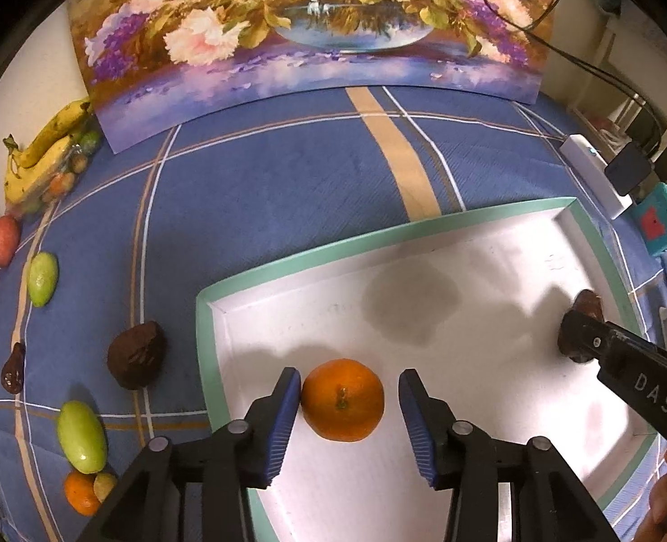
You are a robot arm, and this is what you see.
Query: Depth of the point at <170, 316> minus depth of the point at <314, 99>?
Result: About -9.6 centimeters
